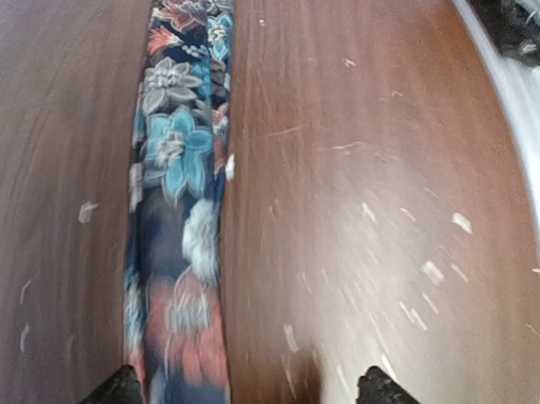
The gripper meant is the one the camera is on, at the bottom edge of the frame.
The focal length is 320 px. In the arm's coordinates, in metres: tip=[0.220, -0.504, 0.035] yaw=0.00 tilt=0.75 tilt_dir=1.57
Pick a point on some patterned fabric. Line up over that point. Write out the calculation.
Patterned fabric: at (174, 334)
Where the gripper would land: (249, 375)
Offset right in the image ≈ -0.030 m
Offset up in the image ≈ 0.015 m
Image right, in the arm's axes = (cos(yaw), sin(yaw)) = (cos(0.00), sin(0.00)) = (1.000, 0.000)
Image up, in the arm's axes = (-sin(yaw), cos(yaw)) = (0.000, 1.000)
Move = offset right × image right + offset up × image up = -0.030 × (1.000, 0.000) + 0.015 × (0.000, 1.000) = (-0.030, 0.015) m
Target = tip + move = (0.220, -0.504) + (-0.030, 0.015) = (0.190, -0.489) m
Distance to move = √((-0.030)² + 0.015²) = 0.034 m
Lined up before moving (within 0.02 m)? 0.034 ≥ 0.02, so no
